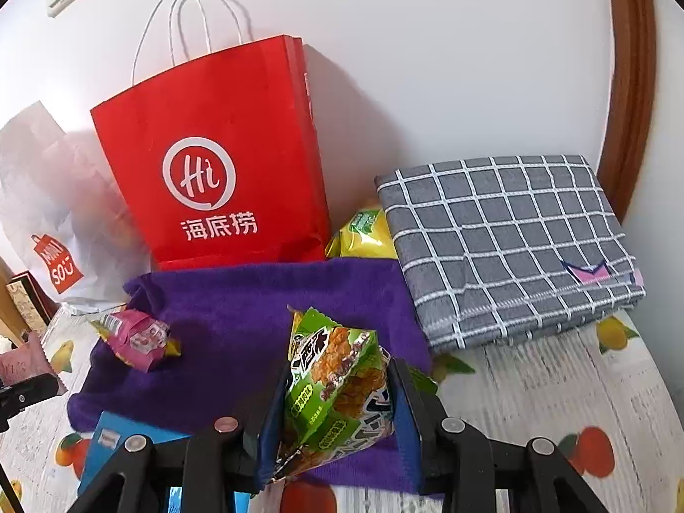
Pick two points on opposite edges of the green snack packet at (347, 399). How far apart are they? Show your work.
Real span ≈ 3.5 cm
Endpoints: (286, 392), (389, 404)
Apparent span = √((389 - 286)² + (404 - 392)²) = 104 px
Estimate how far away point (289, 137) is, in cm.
25.2
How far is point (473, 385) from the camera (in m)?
0.24
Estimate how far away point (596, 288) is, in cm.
26.1
